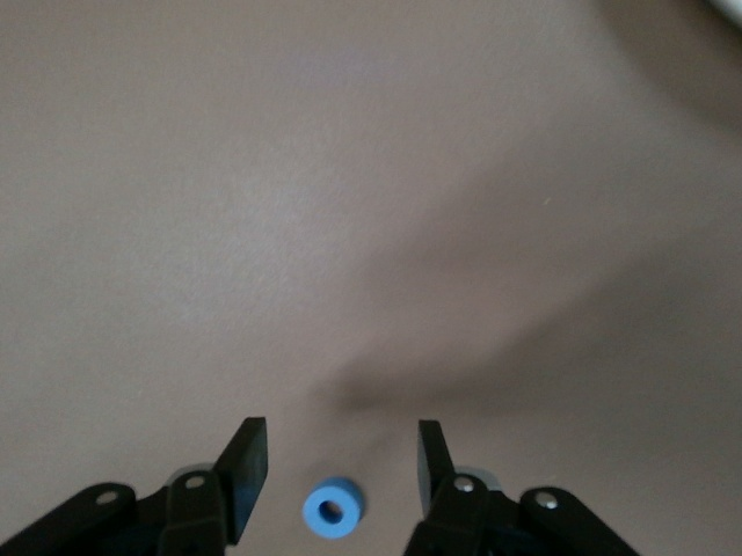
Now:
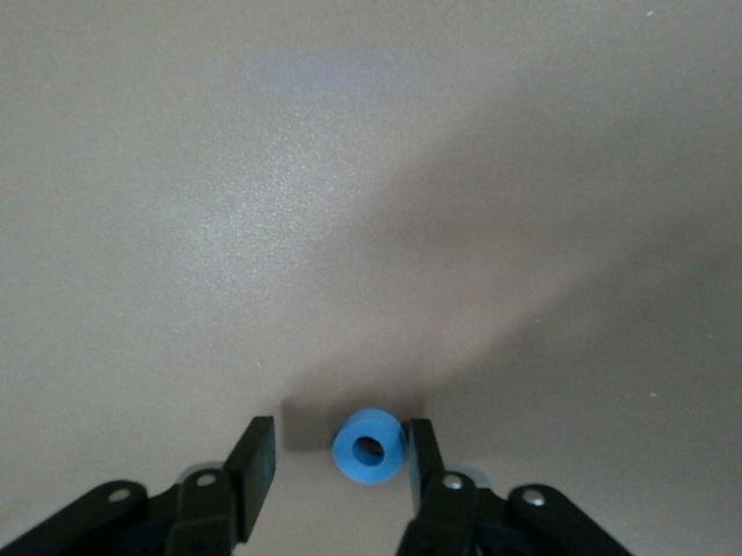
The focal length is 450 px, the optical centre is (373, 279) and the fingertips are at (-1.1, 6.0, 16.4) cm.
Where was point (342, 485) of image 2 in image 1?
[309, 538]
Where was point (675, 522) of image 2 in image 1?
out of view
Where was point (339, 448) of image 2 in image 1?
[307, 509]
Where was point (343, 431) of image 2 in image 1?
[312, 495]
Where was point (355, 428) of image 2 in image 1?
[322, 493]
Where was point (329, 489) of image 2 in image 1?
[298, 540]
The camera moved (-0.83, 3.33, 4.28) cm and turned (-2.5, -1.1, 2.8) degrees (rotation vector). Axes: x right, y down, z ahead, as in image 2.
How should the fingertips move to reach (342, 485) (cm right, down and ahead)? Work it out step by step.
In image 1: (309, 538)
Lens distortion: small
Corrected for the turn = (309, 538) rotated by (2.5, 1.1, -2.8) degrees = (331, 514)
Shift in y = 514 - 485 = 29 px
Pixels from centre = 514 - 279 = 235 px
Depth = (focal length * move down - pixels from centre * move ahead) / shift = (450 * 3.33 - 235 * 4.28) / 29 = (1498.5 - 1005.8) / 29 = 492.7 / 29 = 17.0 cm
Right of the camera = (x - centre x) * depth / focal length = (342 - 373) * 17.0 / 450 = -1.2 cm
Down from the camera = (y - centre y) * depth / focal length = (485 - 279) * 17.0 / 450 = 7.8 cm
Offset = (right, down, depth) - fingertips = (-1.2, 7.8, 17.0) - (-1.1, 6.0, 16.4) = (-0.1, 1.8, 0.6) cm
Would closing now pinch that exact spot? no
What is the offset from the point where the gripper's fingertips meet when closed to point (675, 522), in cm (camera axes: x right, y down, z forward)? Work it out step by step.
In image 1: out of view, so can't triangulate
Estimated depth ~ 15.1 cm
Right of the camera ~ 10.2 cm
Down from the camera ~ 8.3 cm
Offset = (right, down, depth) - fingertips = (10.2, 8.3, 15.1) - (-1.1, 6.0, 16.4) = (11.3, 2.3, -1.3) cm
Would closing now pinch that exact spot? no
